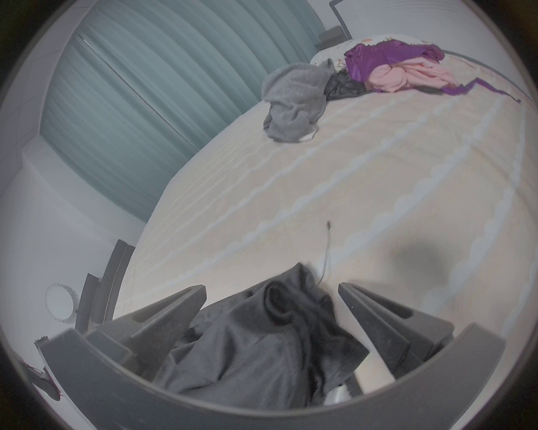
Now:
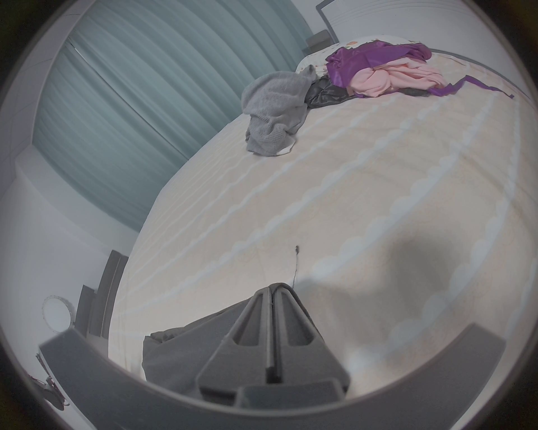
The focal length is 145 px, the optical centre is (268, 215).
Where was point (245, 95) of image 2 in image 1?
[265, 83]
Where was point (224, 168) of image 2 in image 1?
[242, 155]
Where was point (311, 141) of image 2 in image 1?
[334, 129]
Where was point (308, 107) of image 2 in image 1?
[327, 98]
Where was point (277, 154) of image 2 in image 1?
[300, 140]
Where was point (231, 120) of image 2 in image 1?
[243, 112]
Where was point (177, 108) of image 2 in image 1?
[189, 99]
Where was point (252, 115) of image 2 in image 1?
[274, 102]
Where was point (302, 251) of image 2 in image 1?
[334, 226]
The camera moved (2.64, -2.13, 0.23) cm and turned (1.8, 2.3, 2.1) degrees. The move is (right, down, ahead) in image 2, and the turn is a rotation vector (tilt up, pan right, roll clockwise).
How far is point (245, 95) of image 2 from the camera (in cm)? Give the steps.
Same point in image 1: (265, 83)
Lens distortion: too large to triangulate
Depth ≈ 27.7 cm
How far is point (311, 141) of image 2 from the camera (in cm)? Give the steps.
Same point in image 1: (334, 129)
Lens distortion: too large to triangulate
Depth ≈ 22.1 cm
